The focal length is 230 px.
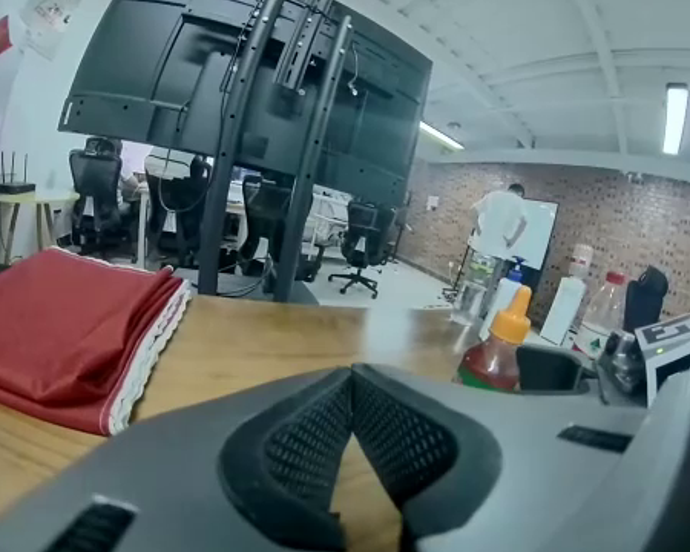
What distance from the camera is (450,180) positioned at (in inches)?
185.33

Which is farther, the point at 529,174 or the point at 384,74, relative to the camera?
the point at 529,174

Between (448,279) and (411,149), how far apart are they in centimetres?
426.5

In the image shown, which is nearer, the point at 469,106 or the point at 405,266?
the point at 469,106

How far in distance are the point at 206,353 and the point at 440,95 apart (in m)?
4.343

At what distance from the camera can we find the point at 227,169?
503 mm

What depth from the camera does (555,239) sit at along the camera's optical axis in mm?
2874

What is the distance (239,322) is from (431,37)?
10.550 feet

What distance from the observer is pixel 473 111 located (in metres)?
3.026

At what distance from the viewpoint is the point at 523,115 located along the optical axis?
257.8cm

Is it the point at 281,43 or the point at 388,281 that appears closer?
the point at 281,43

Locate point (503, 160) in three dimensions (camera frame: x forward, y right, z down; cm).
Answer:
(361.5, 310.9, -219.6)

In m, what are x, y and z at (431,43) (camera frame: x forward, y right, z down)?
(1.722, 0.958, -2.552)

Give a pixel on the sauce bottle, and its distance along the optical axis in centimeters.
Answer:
(497,356), 18.6 centimeters

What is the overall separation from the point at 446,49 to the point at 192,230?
3306mm

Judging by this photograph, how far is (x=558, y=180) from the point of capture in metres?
2.787

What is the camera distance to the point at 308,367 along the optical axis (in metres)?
0.306

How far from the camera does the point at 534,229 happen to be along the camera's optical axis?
2.698 m
